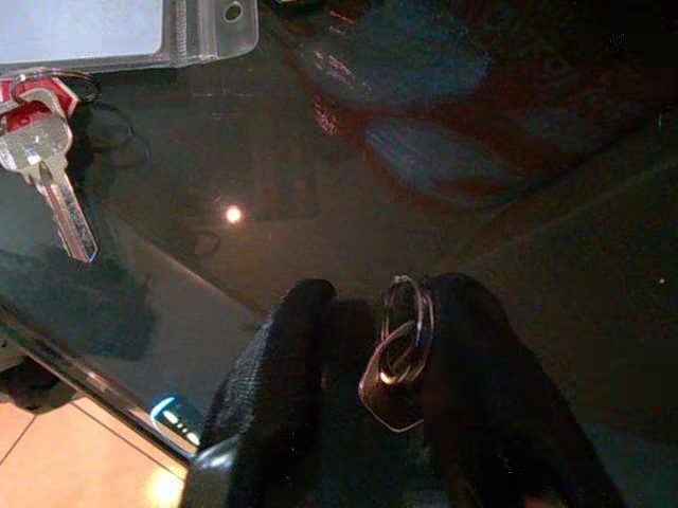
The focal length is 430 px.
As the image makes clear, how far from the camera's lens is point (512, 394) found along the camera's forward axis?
0.06 meters

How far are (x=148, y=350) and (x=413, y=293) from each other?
70mm

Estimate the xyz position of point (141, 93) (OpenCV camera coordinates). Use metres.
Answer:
(-0.059, -0.047, 0.127)

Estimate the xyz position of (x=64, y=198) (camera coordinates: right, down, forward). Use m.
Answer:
(-0.072, -0.013, 0.111)

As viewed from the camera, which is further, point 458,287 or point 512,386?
point 458,287

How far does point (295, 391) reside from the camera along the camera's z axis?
0.07m

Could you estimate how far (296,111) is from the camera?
0.420 feet

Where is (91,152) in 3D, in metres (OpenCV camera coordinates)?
(-0.072, -0.028, 0.124)

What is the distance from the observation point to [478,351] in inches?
2.77

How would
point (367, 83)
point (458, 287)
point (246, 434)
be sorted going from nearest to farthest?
point (246, 434)
point (458, 287)
point (367, 83)

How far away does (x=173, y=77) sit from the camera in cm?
12.8

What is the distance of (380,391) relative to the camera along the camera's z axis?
88 mm

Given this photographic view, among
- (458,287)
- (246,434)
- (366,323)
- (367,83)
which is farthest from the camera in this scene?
(367,83)

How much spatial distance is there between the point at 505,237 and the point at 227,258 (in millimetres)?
76

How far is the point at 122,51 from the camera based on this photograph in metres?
0.11

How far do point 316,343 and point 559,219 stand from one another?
0.08 meters

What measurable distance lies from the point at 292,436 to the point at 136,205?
3.50 inches

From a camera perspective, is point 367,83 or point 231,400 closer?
point 231,400

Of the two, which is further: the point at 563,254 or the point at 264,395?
the point at 563,254

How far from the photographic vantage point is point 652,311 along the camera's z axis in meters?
0.10

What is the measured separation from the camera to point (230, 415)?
2.44 inches

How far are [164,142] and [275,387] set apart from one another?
9.1 cm

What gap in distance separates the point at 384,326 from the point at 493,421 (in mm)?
38
